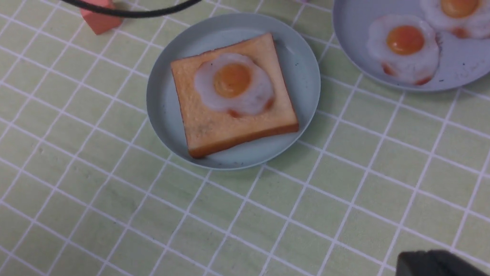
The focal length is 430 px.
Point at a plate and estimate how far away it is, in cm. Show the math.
Pixel: (228, 29)
Edges: (147, 91), (320, 91)
Size in the image = 320 - 147 = 173 px
Actual size ~ 18.6 cm
Distance from the camera = focal length * actual size / size in the image = 430 * 18.6 / 173 = 46.2 cm
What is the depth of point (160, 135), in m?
0.451
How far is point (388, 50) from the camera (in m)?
0.460
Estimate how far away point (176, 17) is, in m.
0.521
